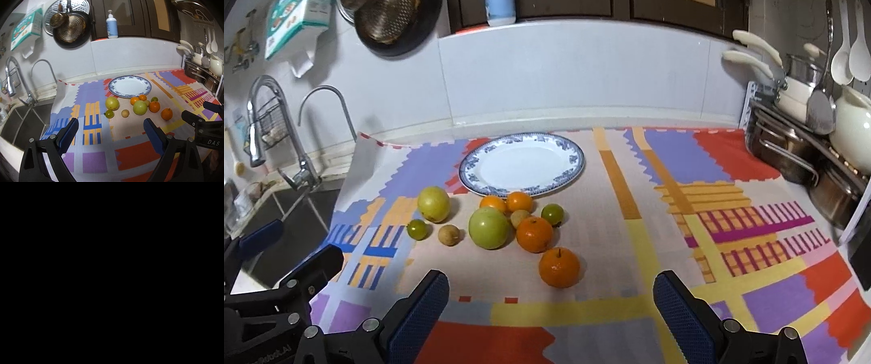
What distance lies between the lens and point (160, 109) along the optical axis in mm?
281

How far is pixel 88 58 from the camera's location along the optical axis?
17.61 inches

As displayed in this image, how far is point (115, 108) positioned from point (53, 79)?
465 millimetres

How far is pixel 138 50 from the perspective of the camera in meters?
0.455

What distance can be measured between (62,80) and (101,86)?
0.268 m

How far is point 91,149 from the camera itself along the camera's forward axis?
0.640 feet

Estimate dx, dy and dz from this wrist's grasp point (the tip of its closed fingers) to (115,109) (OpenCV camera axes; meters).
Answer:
(0.016, 0.016, 0.170)

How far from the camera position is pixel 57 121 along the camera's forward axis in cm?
28.7

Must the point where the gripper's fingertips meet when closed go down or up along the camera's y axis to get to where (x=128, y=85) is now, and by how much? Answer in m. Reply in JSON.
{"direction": "up", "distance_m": 0.083}

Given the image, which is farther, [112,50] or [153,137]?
[112,50]

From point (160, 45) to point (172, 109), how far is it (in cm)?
44.2

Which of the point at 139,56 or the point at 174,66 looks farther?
the point at 174,66

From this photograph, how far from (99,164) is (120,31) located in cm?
63.9

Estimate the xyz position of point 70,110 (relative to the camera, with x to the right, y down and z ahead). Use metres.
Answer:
(-0.170, 0.067, 0.335)

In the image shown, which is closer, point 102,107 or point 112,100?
point 112,100

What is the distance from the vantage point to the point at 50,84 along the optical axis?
1.595 feet

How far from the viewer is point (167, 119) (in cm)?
22.9

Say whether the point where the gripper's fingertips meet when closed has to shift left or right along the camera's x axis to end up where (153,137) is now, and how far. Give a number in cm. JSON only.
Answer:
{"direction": "right", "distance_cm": 4.5}

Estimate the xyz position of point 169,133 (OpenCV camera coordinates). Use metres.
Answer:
(0.177, 0.115, 0.197)

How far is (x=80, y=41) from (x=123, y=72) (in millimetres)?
308

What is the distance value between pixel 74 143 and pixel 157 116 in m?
0.283

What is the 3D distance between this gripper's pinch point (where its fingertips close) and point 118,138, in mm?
125

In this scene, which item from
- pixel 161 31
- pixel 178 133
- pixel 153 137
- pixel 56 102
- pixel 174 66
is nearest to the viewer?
pixel 153 137

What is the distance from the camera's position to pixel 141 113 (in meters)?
0.265

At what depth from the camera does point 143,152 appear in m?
0.173

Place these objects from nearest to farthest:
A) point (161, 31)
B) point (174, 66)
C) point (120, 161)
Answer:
point (120, 161) → point (161, 31) → point (174, 66)

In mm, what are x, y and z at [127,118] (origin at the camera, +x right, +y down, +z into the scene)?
(53, 77, 274)
